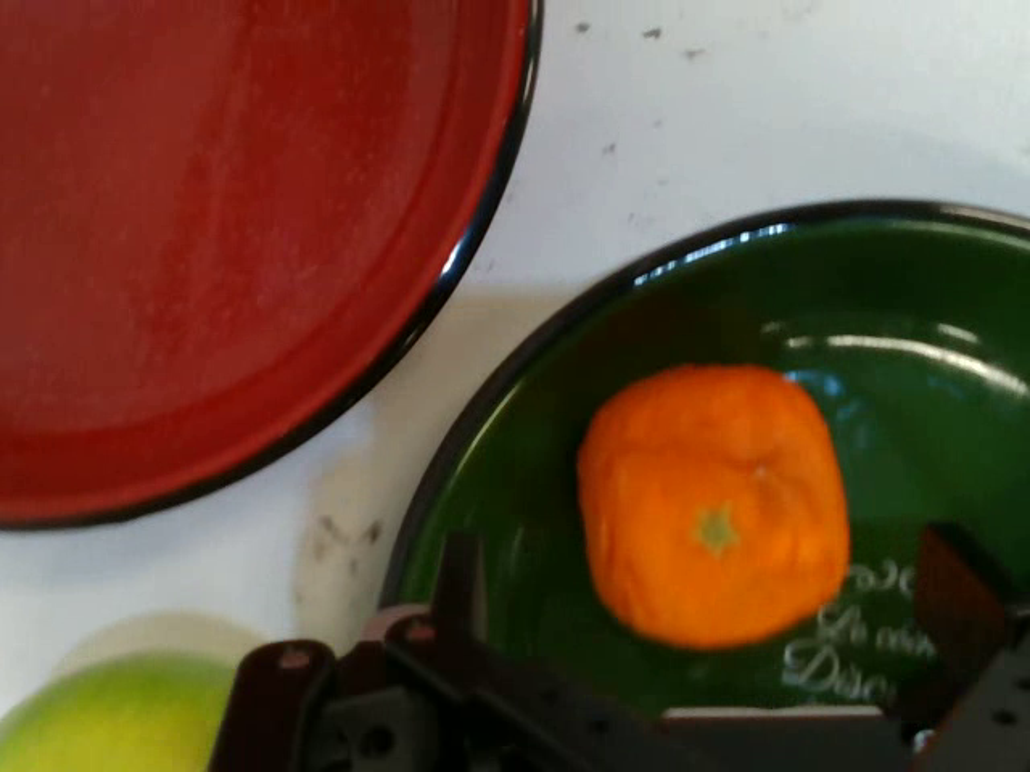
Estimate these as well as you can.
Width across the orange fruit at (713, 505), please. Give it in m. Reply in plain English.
From the image, the width of the orange fruit at (713, 505) is estimated at 0.05 m.
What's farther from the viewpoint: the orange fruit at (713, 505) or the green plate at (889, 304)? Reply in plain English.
Of the orange fruit at (713, 505) and the green plate at (889, 304), the more distant from the viewpoint is the green plate.
